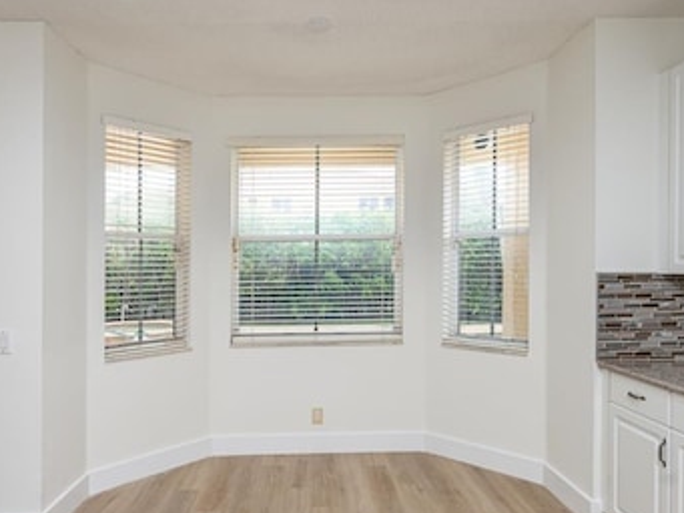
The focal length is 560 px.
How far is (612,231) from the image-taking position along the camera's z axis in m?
3.02

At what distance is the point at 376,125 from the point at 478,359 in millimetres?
1858

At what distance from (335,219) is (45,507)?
261 centimetres

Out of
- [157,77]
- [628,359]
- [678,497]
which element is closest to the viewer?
[678,497]

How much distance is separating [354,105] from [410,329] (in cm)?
172

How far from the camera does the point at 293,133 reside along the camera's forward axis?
4.20m

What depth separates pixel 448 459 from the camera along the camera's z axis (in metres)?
3.94

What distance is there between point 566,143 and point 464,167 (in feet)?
2.70

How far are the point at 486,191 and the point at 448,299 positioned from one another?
0.81 meters

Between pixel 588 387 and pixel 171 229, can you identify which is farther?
pixel 171 229

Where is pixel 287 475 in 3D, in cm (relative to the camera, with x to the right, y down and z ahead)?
(-36, 147, 363)

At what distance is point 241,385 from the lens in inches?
160

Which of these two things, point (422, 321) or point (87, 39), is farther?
point (422, 321)

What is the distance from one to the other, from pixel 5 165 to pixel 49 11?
80cm

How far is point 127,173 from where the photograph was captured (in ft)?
12.1

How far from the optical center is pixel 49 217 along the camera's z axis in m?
2.96

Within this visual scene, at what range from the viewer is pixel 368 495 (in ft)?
10.8

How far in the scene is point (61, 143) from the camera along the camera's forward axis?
3123 millimetres

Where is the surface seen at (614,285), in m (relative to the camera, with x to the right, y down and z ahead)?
(1.44, 0.16, 3.01)

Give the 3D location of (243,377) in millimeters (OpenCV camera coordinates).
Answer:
(-733, 907, 4080)

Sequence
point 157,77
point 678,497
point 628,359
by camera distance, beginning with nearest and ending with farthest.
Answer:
point 678,497, point 628,359, point 157,77

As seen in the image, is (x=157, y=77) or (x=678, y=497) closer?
(x=678, y=497)

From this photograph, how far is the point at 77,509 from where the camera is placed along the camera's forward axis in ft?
10.2
